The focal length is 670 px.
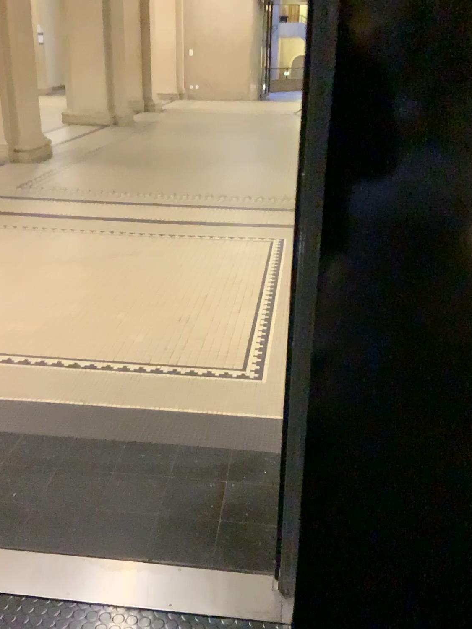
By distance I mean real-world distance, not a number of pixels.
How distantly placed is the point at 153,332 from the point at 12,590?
1801 millimetres

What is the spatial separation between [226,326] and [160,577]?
72.3 inches

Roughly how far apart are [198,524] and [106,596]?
1.23 ft

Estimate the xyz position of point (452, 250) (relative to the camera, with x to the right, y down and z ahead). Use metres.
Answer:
(0.34, -0.10, 1.07)

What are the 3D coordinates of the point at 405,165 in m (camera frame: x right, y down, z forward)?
(0.26, -0.22, 1.02)

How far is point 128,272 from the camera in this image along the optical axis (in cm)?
437

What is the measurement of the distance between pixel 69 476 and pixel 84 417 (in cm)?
40

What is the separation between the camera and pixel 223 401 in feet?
9.20

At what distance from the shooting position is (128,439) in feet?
8.29

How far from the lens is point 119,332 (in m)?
3.46

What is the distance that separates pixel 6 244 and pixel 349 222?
4.29 meters

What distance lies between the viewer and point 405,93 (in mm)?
974

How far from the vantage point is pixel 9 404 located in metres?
2.72

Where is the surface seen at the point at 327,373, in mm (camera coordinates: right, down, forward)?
(155, 101, 1149)

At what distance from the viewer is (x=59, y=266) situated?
4.47m

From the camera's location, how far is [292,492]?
5.19ft

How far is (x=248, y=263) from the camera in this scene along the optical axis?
4.58 m
